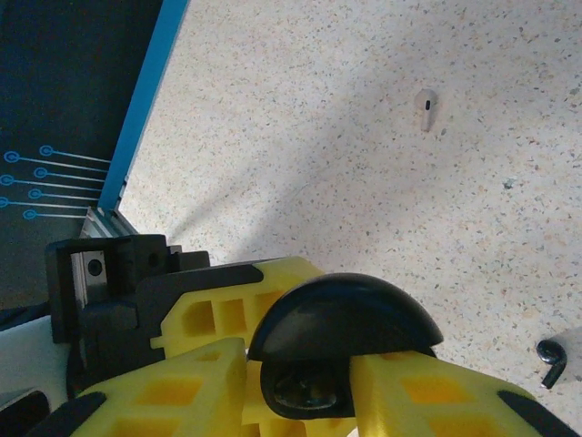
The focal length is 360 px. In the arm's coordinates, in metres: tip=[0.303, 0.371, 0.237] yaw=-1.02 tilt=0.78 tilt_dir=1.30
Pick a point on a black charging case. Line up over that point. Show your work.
Black charging case: at (341, 314)
Going straight down, the gripper lands at: (297, 354)
Error right in the picture ≈ 0.016 m
Error up in the picture ≈ 0.013 m
Picture right, in the arm's axes = (cos(yaw), sin(yaw)) = (cos(-1.02), sin(-1.02)) = (0.523, -0.852)
Picture up, in the arm's axes = (-sin(yaw), cos(yaw)) = (0.852, 0.523)
Move = error right * picture right + error up * picture up = 0.016 * (0.523, -0.852) + 0.013 * (0.852, 0.523) = (0.019, -0.007) m
Goal = tip + move = (0.303, 0.371) + (0.019, -0.007) = (0.322, 0.364) m
Distance to move = sqrt(0.019^2 + (-0.007)^2) = 0.02025 m
Lined up before the move (within 0.02 m)? 0.02025 >= 0.02, so no
